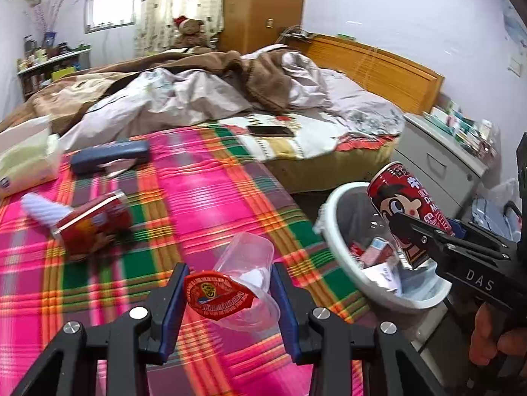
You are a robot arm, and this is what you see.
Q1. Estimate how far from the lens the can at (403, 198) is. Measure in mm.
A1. 149 millimeters

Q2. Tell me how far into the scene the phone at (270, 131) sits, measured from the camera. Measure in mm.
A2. 750 millimeters

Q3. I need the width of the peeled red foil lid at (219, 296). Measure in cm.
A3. 2.7 centimeters

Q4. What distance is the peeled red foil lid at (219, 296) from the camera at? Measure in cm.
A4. 9.2 centimeters

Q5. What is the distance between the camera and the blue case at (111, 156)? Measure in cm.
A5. 33.0 centimeters

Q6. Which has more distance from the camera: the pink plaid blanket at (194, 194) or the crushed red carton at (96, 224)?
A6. The pink plaid blanket

